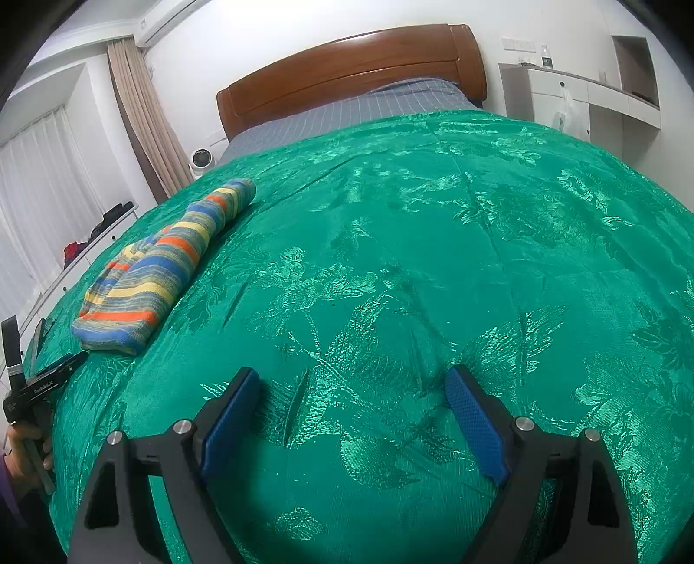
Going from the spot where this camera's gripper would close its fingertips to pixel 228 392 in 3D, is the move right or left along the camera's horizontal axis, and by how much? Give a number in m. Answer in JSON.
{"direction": "left", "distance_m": 0.046}

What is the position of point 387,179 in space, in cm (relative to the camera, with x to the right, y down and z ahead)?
(4.0, -12.9, 26.8)

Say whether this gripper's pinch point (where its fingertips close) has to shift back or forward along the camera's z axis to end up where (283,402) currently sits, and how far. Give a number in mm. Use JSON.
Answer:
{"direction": "back", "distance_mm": 25}

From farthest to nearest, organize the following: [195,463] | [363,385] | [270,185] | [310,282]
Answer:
[270,185] > [310,282] > [363,385] > [195,463]

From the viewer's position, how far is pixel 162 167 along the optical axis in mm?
1789

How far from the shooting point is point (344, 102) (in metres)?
1.25

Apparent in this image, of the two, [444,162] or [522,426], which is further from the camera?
[444,162]

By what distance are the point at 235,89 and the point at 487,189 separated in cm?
214.6

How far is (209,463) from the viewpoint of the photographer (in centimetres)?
5.8

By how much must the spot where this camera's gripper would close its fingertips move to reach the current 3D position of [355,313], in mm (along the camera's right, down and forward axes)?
(1, -29, 4)

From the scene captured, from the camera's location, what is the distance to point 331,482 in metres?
0.08

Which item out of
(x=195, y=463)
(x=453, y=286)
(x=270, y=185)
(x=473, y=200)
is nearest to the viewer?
(x=195, y=463)

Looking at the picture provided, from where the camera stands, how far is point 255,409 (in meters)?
0.10

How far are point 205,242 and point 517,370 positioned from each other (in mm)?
269

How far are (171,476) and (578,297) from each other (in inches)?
6.91

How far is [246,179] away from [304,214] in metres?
0.13

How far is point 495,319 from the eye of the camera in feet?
0.35

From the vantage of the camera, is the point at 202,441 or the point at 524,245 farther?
the point at 524,245

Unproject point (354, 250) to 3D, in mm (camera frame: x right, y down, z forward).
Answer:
(3, -32, 177)

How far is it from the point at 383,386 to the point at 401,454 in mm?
29

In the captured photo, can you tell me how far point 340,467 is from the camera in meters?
0.08

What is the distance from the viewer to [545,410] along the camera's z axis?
0.232 feet

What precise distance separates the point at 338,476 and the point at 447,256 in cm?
12.8

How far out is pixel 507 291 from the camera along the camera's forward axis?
0.12m

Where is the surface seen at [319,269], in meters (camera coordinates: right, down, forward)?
(-0.020, -0.019, 0.170)

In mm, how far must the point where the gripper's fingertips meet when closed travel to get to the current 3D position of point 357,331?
22

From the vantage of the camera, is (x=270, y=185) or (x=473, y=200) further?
(x=270, y=185)
